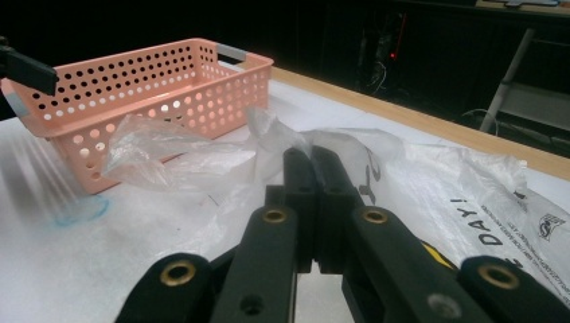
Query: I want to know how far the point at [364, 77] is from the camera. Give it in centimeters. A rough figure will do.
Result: 190 cm
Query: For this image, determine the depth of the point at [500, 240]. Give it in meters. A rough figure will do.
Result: 0.25 m
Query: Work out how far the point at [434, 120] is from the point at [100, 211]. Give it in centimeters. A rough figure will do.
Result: 48 cm
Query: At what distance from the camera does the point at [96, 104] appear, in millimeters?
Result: 452 mm
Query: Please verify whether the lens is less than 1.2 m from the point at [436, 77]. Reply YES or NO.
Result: NO
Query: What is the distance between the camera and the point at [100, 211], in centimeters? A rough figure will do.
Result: 29 cm
